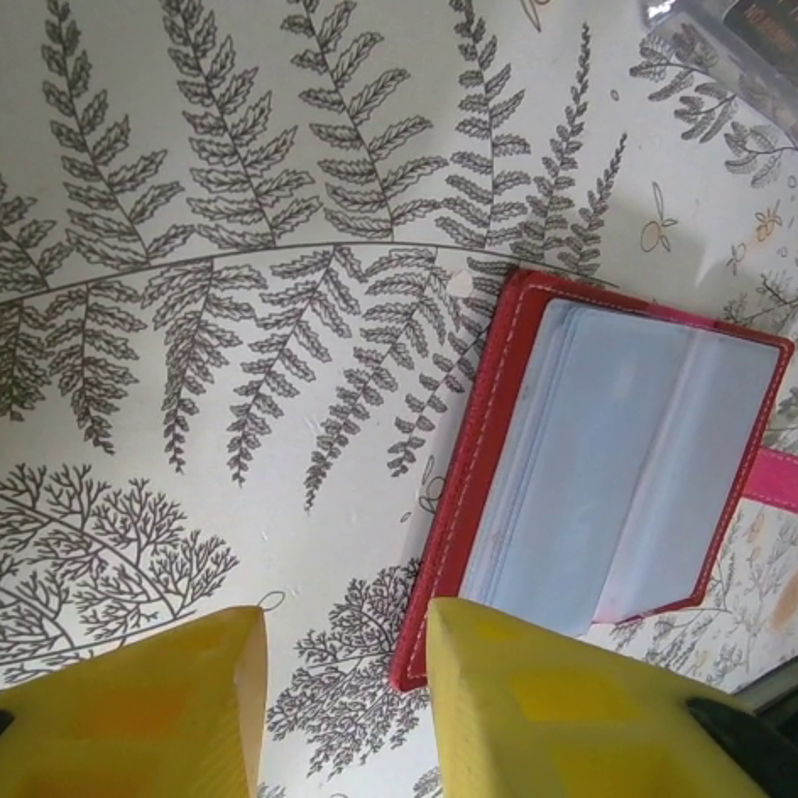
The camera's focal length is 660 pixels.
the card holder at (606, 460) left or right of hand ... right
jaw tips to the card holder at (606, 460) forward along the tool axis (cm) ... 7.9
